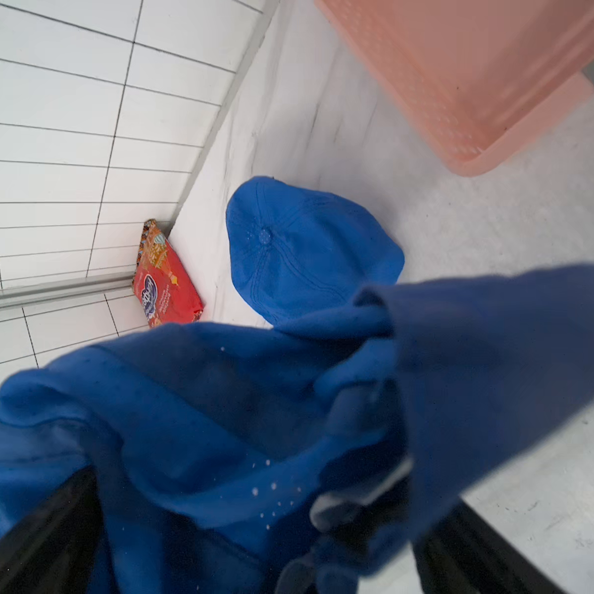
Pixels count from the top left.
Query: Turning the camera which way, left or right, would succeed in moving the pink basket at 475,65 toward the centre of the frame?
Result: right
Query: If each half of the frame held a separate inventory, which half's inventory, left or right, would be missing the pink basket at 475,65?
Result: left
